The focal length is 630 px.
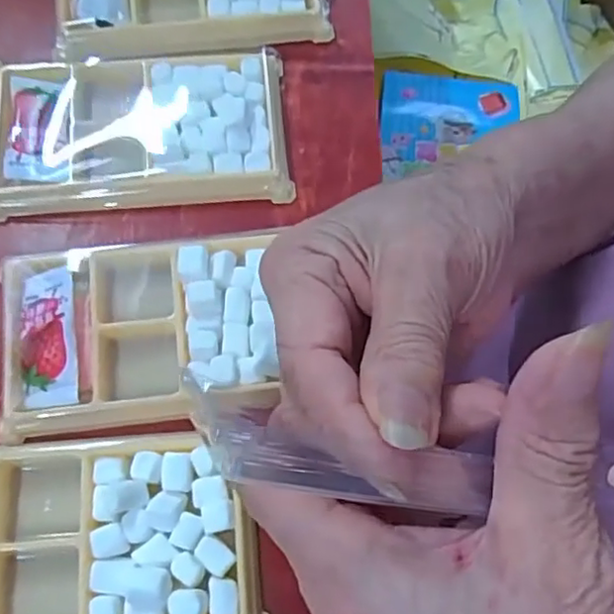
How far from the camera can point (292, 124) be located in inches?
12.20

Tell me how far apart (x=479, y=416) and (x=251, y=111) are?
0.625 ft

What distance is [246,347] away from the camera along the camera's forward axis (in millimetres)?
257

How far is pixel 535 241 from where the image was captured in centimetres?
23.0

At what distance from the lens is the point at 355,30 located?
33.6cm

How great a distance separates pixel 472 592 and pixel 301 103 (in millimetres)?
241

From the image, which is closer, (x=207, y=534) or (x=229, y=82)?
(x=207, y=534)

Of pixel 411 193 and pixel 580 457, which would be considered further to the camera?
pixel 411 193

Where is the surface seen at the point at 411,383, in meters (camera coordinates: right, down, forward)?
(0.025, 0.019, 0.155)

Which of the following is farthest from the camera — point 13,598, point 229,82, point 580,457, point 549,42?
point 549,42

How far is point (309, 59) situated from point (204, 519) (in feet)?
0.746

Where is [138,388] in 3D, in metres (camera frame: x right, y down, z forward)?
(-0.069, 0.034, 0.255)

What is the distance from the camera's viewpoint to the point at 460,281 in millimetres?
169

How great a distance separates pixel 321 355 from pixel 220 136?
165mm

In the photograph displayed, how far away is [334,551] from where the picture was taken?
0.154 metres

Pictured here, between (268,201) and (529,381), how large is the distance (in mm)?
179

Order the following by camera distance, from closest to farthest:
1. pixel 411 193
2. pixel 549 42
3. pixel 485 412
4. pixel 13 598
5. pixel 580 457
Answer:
pixel 580 457, pixel 485 412, pixel 411 193, pixel 13 598, pixel 549 42

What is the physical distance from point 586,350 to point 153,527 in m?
0.165

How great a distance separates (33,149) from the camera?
0.930ft

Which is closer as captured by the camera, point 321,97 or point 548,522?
point 548,522

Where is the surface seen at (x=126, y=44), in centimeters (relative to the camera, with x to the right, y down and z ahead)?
(-8.9, -12.9, 31.6)

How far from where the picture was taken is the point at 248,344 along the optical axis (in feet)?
0.845

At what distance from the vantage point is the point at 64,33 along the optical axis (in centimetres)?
31.1
